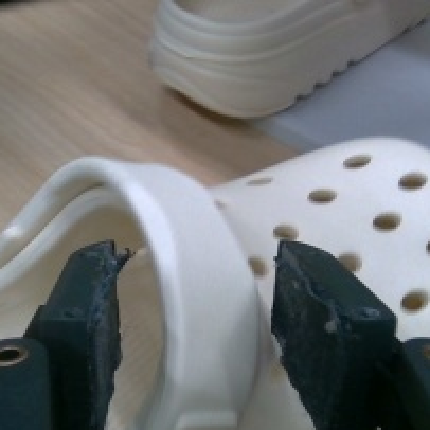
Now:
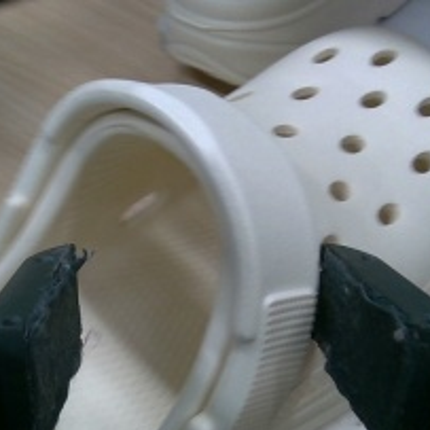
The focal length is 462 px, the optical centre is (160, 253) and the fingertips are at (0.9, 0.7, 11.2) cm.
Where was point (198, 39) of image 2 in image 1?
[182, 65]
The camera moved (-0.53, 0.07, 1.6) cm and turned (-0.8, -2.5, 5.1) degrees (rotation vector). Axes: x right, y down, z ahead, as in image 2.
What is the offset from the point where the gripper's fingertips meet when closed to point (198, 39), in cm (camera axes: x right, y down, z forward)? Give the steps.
In image 1: (182, 65)
Lens distortion: small, but there's too little parallax to triangulate reliably
Depth by eye ~ 21.5 cm
Right of the camera = (x - centre x) * depth / focal length = (198 - 160) * 21.5 / 462 = 1.8 cm
Down from the camera = (y - centre y) * depth / focal length = (39 - 253) * 21.5 / 462 = -10.0 cm
Offset = (right, down, depth) - fingertips = (1.8, -10.0, 21.5) - (0.9, 0.7, 11.2) = (0.9, -10.7, 10.3) cm
Between the fingers? no
